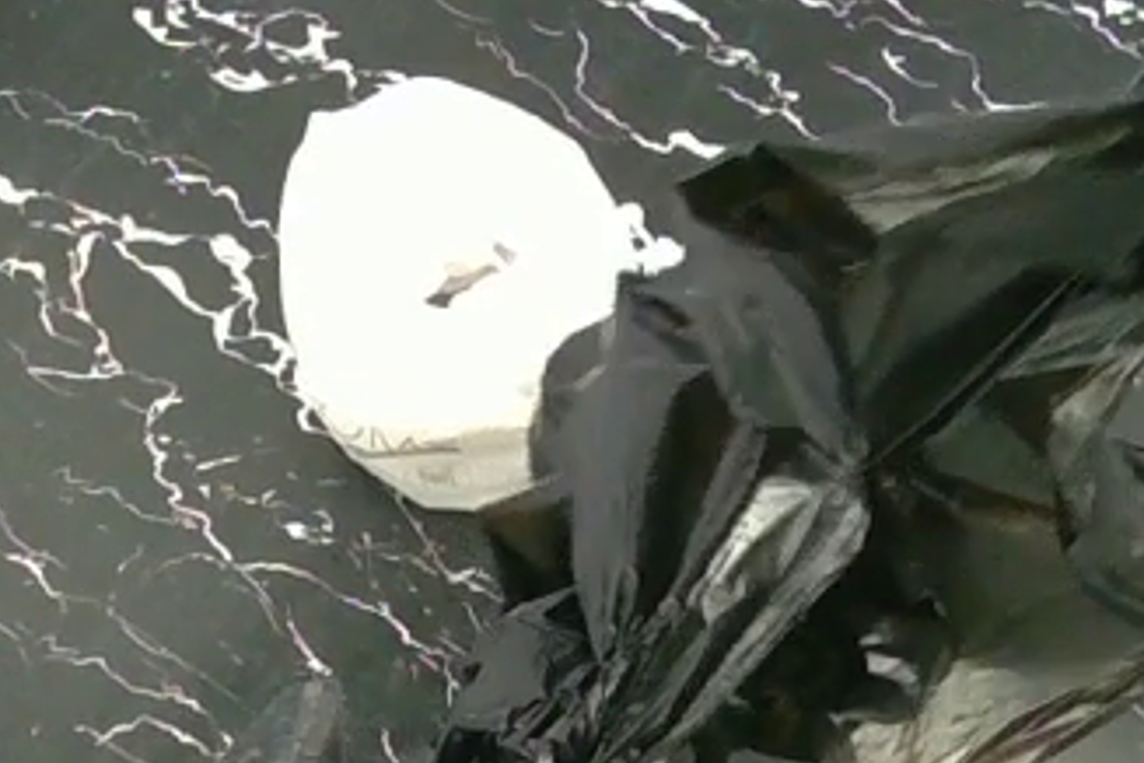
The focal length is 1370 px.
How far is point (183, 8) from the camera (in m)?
0.632
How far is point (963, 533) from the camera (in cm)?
16.5
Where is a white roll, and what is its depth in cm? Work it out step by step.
Position in the image: (453, 236)
Edge pixels: (347, 454), (513, 107)
Apparent size = √((513 - 347)² + (454 - 107)²) = 385 px
True size ≈ 14.0 cm
Distance from the camera = focal length · true size / apparent size = 1370 · 14.0 / 385 = 49.8 cm
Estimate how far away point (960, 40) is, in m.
0.596
